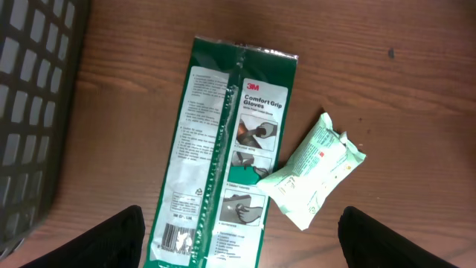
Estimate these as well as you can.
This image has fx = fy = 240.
Operator: How far does the camera sit from the green glove pack at (207,233)? Reply in plain English.
Robot: Looks like 282 mm.
Operator: What forward distance along the gripper's axis separates the fingertips from the wipes pack at (326,157)? Reply in plain English.
Robot: Roughly 175 mm.
Operator: Ignoring left-right and up-down, how far ahead of the fingers along the tool axis is the barcode at (177,238)? Reply in plain English.
Robot: Close to 126 mm.
